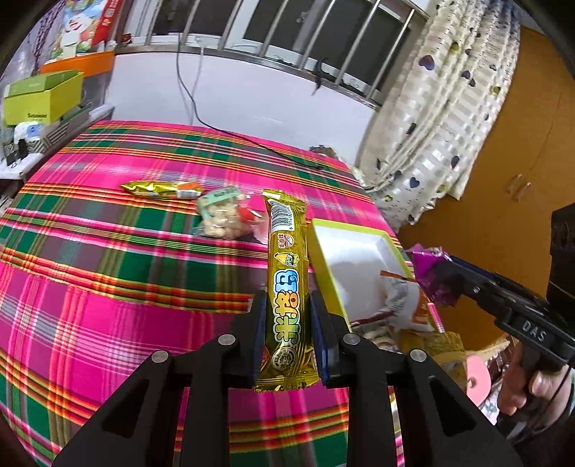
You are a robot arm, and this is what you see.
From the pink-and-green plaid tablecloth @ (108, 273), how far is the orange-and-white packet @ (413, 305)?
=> about 33.7 centimeters
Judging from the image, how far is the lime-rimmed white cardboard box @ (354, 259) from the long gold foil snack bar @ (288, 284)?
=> about 23.1 centimeters
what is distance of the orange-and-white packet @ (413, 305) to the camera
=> about 21.5 centimeters
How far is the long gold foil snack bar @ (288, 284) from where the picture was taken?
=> about 11.7 centimeters
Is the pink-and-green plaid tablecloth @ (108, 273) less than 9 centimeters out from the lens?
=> nope
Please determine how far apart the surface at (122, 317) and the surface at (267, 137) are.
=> about 74.5 centimeters
